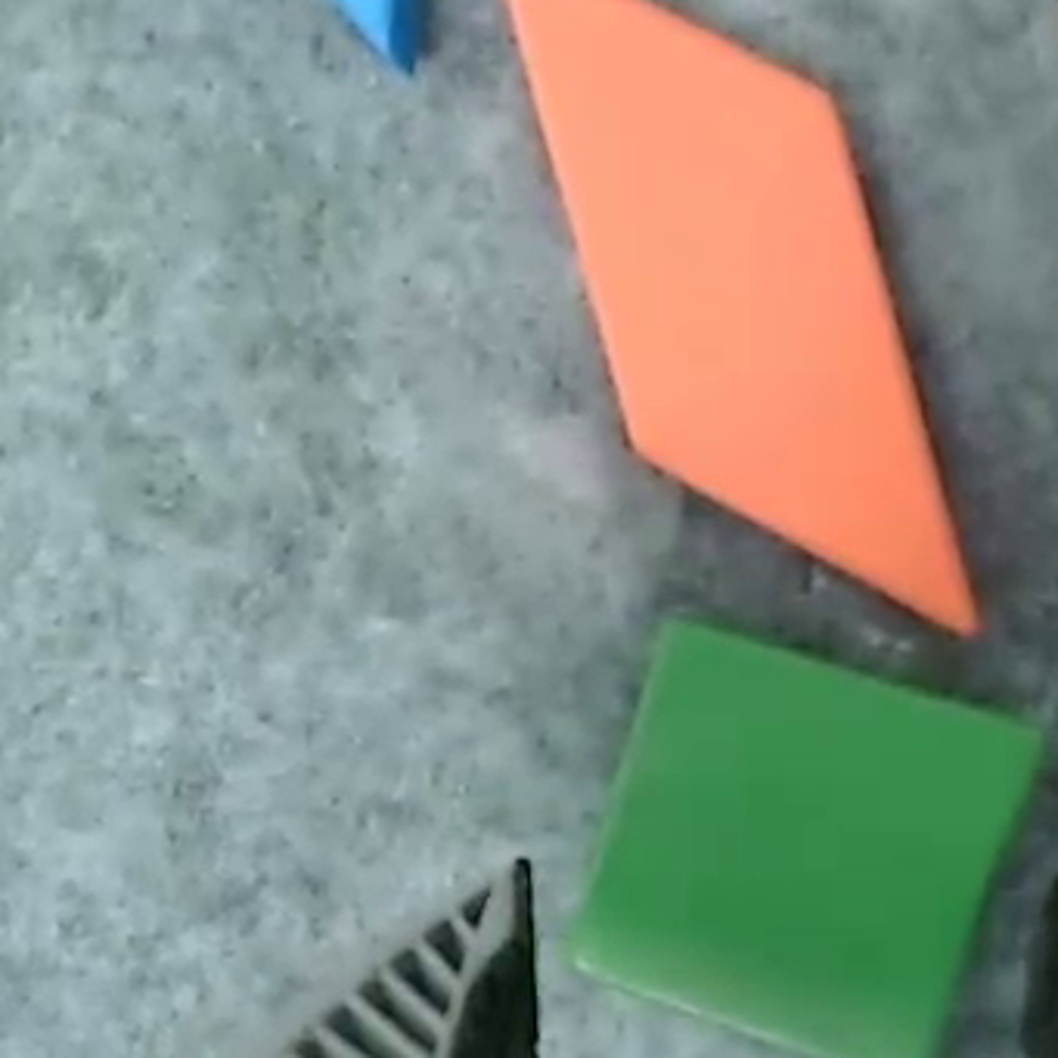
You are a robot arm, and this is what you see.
Q: Let me check the distance from the orange parallelogram at (733, 271) to the green square at (808, 851). Use centimeters.
A: 5.2
Q: I'm curious how wide the green square is. Use centimeters.
A: 3.5
